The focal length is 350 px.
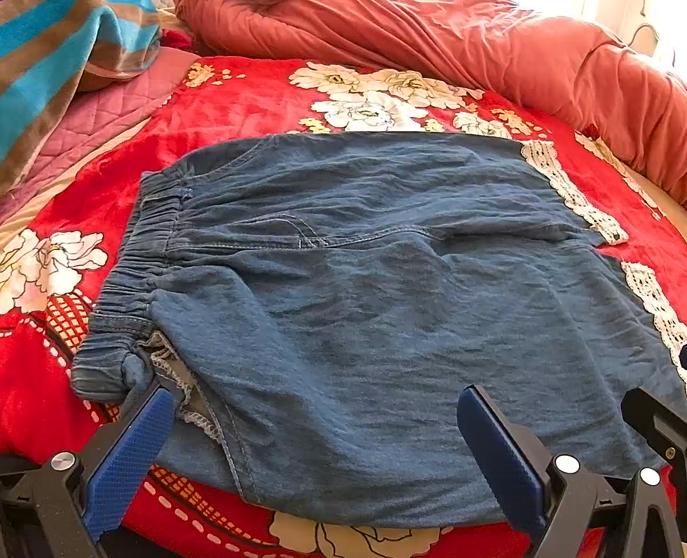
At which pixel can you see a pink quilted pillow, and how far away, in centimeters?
[109,103], 38.6 centimeters

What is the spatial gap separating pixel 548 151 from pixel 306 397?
0.499m

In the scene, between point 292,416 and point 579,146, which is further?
point 579,146

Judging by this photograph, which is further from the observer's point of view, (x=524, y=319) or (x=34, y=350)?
(x=524, y=319)

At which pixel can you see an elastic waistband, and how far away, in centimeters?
(126, 284), 17.2 centimeters

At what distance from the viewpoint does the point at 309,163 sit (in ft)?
0.966

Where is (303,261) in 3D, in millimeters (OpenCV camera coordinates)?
(-26, -11, 222)

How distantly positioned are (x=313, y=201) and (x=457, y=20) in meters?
0.635

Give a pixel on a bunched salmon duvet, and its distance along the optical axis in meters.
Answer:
[483, 47], 0.538 meters

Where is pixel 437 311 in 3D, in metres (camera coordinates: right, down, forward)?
(0.058, 0.019, 0.208)

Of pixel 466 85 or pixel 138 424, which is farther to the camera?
pixel 466 85

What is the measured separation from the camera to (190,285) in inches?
7.26

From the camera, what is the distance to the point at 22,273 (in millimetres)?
191

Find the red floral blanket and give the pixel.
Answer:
(3, 374)

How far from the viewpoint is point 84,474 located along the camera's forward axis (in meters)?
0.054

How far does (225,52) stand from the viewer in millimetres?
606

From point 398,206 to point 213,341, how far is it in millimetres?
189

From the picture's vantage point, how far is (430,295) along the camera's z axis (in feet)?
0.701

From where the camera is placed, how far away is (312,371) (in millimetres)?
173

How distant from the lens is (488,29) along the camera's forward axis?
0.548 meters

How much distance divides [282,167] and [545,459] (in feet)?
0.960
